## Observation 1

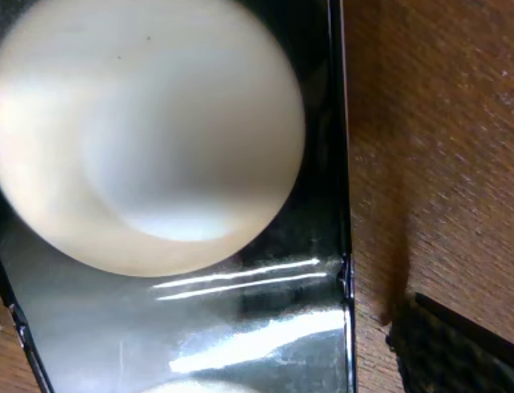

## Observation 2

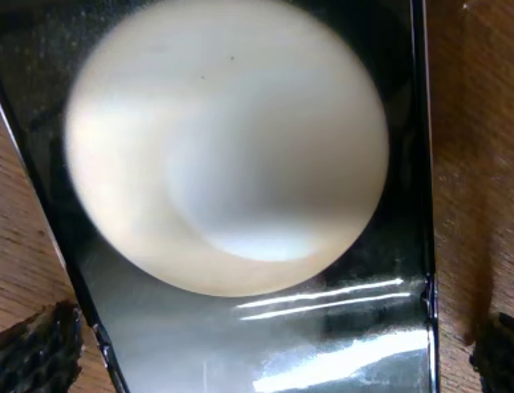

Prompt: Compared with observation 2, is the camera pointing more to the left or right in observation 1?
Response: right

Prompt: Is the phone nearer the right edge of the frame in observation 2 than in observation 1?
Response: yes

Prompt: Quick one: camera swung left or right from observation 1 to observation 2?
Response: left

